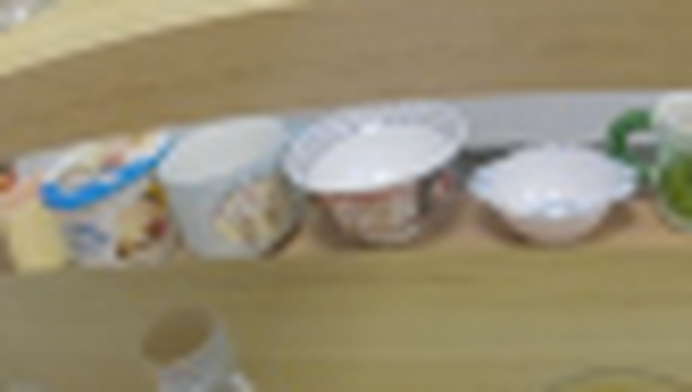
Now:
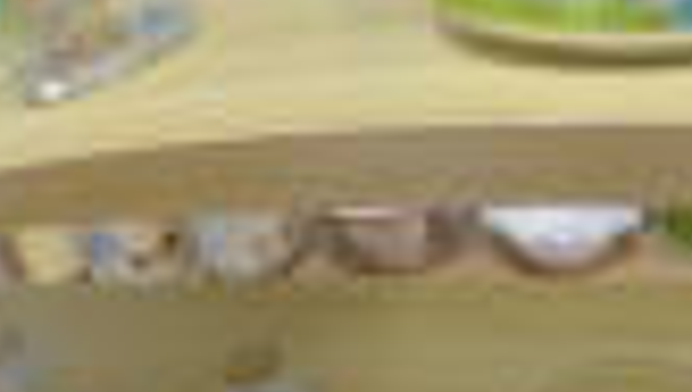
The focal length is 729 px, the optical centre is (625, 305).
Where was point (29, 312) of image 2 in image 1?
[0, 300]
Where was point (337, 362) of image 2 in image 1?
[307, 341]
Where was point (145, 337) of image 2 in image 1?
[116, 322]
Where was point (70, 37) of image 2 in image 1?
out of view
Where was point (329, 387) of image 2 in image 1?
[297, 367]
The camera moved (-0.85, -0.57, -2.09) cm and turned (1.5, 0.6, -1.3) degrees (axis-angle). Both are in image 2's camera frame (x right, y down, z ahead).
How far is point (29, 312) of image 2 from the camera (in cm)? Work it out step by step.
In image 1: (0, 300)
Lens distortion: too large to triangulate
Depth ≈ 30.6 cm
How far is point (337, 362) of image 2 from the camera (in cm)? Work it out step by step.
In image 1: (307, 341)
Lens distortion: too large to triangulate
Depth ≈ 28.8 cm
